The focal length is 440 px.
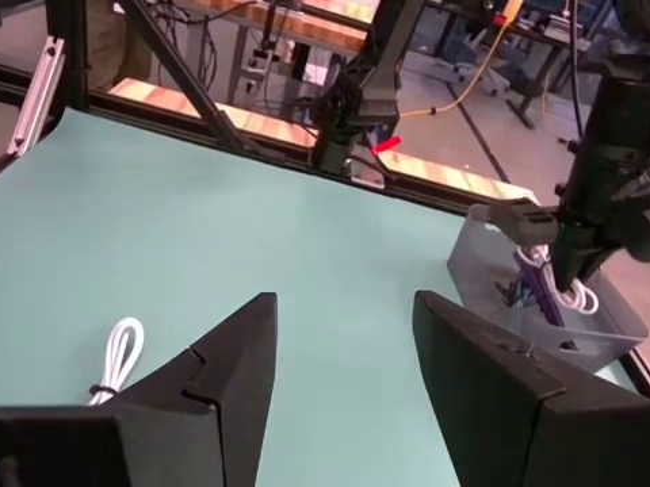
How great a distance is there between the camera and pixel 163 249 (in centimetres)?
44.5

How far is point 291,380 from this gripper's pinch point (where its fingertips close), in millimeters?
281

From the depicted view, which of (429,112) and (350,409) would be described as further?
(429,112)

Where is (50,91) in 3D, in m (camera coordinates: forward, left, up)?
(0.530, 0.337, 0.187)

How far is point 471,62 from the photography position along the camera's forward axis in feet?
14.834

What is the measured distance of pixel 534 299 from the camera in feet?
1.643

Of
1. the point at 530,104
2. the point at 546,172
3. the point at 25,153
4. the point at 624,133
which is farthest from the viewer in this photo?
the point at 530,104

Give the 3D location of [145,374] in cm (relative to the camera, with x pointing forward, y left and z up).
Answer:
(33.8, 13.9, -10.1)

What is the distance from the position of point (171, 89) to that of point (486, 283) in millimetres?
583

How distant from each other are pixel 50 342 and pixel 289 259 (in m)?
0.238

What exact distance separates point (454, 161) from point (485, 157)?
1.163 feet

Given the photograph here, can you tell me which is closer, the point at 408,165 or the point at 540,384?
the point at 540,384

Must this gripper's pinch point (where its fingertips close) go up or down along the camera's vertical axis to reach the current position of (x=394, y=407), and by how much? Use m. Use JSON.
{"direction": "down", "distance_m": 0.122}

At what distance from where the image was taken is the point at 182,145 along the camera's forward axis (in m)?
0.601

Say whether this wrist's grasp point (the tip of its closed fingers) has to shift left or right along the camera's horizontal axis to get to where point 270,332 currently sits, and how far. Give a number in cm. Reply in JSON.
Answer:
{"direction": "left", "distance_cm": 1.9}

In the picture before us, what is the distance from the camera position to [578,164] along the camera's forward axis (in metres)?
0.371

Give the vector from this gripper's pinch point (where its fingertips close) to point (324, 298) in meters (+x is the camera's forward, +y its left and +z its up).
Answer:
(0.347, 0.008, -0.038)

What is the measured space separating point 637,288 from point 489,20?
228.9cm

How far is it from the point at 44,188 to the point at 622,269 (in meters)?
2.867

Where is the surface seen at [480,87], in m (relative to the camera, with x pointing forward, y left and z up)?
(4.525, -1.574, 1.591)

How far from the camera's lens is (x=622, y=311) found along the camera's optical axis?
0.459 metres

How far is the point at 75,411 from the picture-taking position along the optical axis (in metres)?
0.036

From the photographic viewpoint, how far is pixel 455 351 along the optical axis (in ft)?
0.276

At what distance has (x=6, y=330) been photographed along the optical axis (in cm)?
33.2

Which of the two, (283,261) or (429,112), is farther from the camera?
(429,112)

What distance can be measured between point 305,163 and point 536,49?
4425 mm

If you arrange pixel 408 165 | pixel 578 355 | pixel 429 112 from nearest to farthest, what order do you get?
pixel 578 355
pixel 408 165
pixel 429 112
